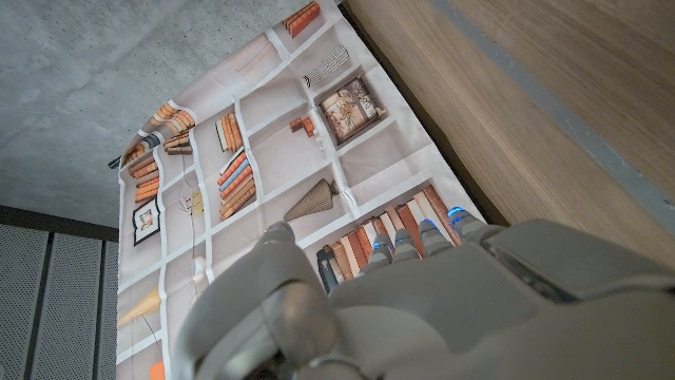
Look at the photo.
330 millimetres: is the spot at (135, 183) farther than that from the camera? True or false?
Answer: True.
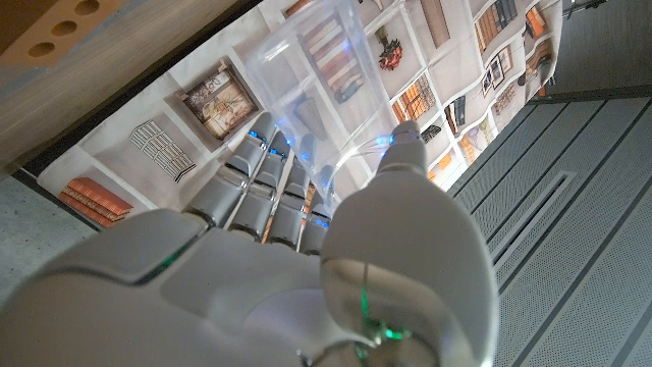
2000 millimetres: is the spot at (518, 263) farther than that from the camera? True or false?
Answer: False.
